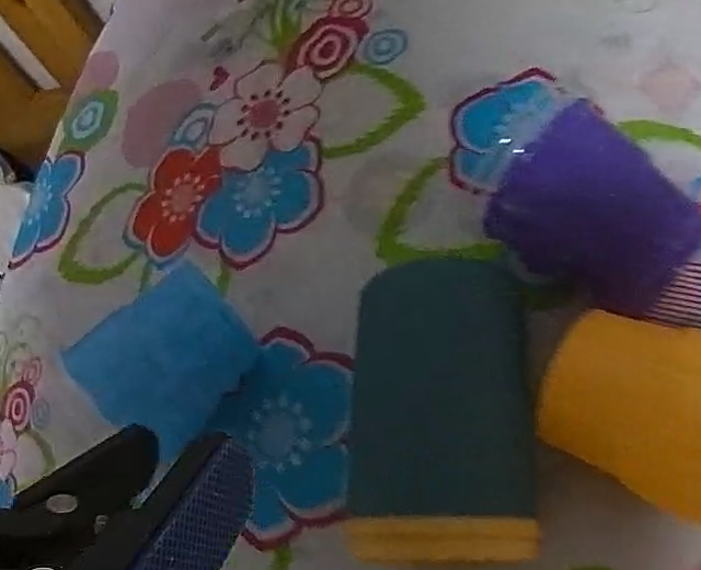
What is the Euclidean distance between the orange cup at (651,400) and the purple cup at (597,216)?
(a) 1.4 inches
(b) 5.3 inches
(c) 2.7 inches
Answer: (c)
Relative to the camera, is the orange cup at (651,400) nearer than the spot at pixel (26,505)?
(a) Yes
(b) No
Answer: (b)
Does the blue cup at (159,358) appear closer to the camera than the dark teal cup at (444,386) in this picture?
(a) No
(b) Yes
Answer: (a)
Please give distance of the blue cup at (159,358) from the dark teal cup at (444,386).
(a) 4.7 inches
(b) 2.3 inches
Answer: (a)
How far does the spot at pixel (62,372) sit from the spot at pixel (525,166)?
(a) 21.2 inches
(b) 10.6 inches
Answer: (b)
Tell me which of the spot at pixel (62,372) and the purple cup at (597,216) is more distant from the lens.
(a) the purple cup at (597,216)
(b) the spot at pixel (62,372)
Answer: (b)
Is the distance from the camera to the spot at pixel (87,261) smaller than the distance from the camera to the spot at pixel (334,308)?
(a) No
(b) Yes
Answer: (a)
Tell me how far into the scene the spot at pixel (525,166) sits, measured from the camera.
(a) 18.9 inches
(b) 9.1 inches
(c) 39.2 inches
Answer: (b)
